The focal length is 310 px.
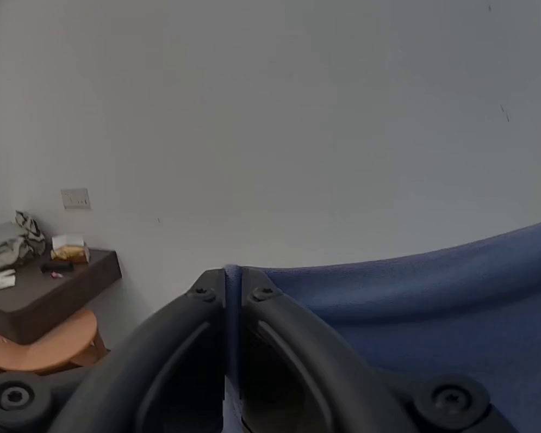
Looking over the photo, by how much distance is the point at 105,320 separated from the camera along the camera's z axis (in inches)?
56.62

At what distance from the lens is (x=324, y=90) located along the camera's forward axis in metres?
0.959

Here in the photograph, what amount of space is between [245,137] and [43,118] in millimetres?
1015

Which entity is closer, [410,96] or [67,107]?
[410,96]

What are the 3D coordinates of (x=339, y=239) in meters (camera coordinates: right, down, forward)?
(0.246, 0.086, 1.105)

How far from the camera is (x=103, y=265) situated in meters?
1.195

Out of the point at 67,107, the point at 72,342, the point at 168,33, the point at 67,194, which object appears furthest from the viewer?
the point at 67,194

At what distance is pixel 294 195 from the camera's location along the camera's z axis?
108.2 centimetres

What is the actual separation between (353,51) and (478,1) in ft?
1.803

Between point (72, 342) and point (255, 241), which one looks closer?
point (72, 342)

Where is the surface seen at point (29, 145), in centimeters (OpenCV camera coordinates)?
(-121.3, -29.3, 121.1)

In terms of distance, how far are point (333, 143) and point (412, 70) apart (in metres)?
0.375

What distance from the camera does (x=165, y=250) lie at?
1231 millimetres

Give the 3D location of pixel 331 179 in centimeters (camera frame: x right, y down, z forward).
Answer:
(20.9, -12.0, 104.6)

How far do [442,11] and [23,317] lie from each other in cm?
174.7

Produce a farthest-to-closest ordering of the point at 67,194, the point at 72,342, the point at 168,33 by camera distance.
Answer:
the point at 67,194, the point at 168,33, the point at 72,342

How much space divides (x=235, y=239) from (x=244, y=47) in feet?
2.294

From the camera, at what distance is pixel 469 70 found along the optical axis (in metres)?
0.862

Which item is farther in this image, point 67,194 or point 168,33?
point 67,194

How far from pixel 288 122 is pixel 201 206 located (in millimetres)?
447

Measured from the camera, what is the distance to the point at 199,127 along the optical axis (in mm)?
1057

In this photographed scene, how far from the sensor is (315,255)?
1137 millimetres

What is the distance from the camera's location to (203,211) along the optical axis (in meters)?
1.152
